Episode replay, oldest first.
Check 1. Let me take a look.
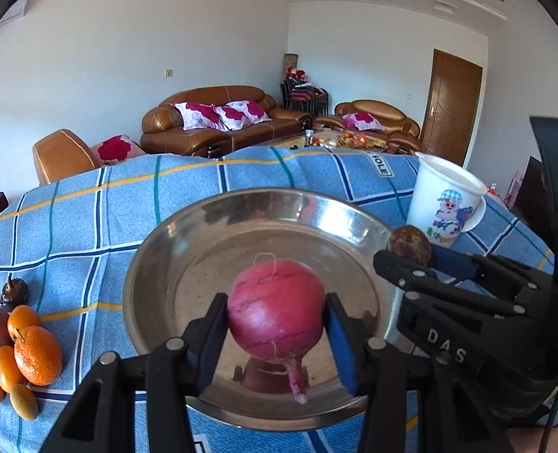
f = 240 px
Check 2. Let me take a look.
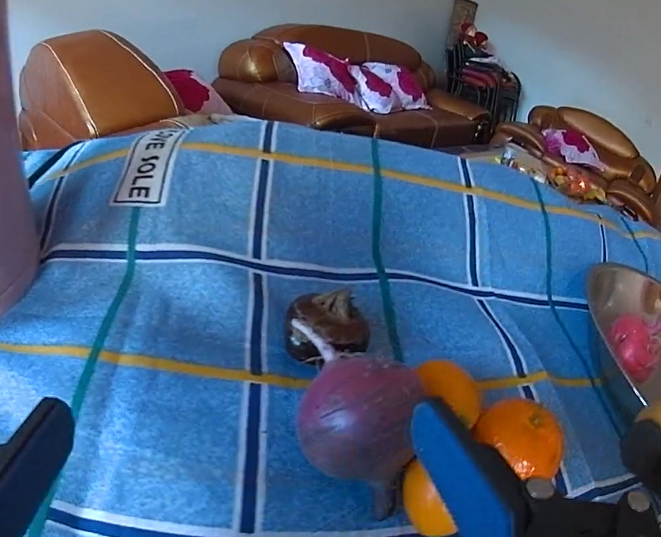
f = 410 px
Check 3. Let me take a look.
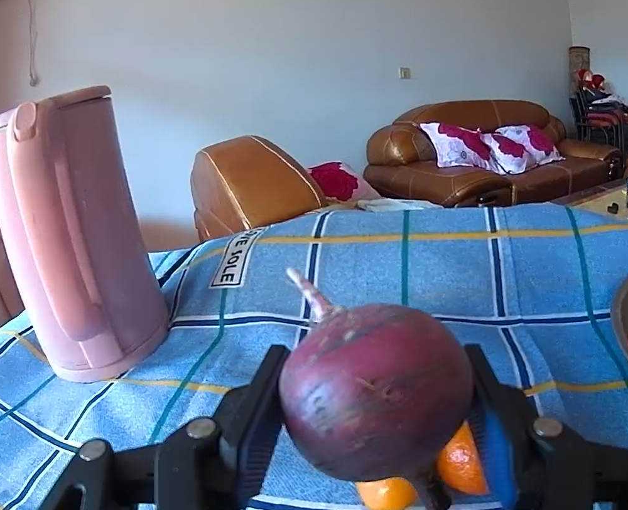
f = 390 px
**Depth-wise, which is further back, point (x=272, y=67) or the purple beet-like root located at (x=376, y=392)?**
point (x=272, y=67)

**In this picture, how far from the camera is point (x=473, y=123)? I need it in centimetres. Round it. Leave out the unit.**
260

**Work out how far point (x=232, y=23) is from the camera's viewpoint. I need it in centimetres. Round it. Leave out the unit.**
207

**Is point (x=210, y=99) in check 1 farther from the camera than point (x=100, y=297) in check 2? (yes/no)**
yes

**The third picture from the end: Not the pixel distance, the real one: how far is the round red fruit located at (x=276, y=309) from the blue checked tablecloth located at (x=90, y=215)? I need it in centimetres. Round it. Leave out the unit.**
25

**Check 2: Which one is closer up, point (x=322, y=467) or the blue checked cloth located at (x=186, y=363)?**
point (x=322, y=467)

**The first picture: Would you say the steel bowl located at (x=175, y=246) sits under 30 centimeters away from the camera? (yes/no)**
yes

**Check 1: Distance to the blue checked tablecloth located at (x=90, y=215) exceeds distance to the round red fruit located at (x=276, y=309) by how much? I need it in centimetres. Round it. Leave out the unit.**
12

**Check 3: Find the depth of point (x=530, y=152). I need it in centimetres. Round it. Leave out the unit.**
241

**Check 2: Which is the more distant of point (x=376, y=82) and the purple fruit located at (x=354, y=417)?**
point (x=376, y=82)

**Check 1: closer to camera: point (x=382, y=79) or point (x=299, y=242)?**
point (x=299, y=242)

